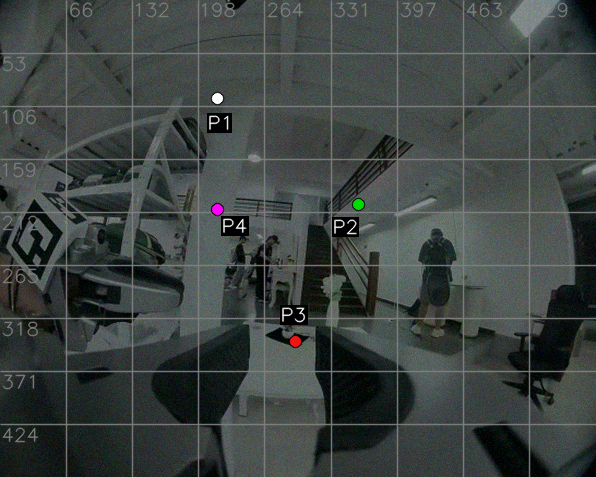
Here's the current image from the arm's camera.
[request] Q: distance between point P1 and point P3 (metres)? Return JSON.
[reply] {"value_m": 2.12}
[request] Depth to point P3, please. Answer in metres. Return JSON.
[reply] {"value_m": 0.78}
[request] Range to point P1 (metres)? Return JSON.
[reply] {"value_m": 1.24}
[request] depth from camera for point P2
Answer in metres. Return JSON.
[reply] {"value_m": 4.21}
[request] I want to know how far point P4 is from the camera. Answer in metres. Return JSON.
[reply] {"value_m": 1.04}
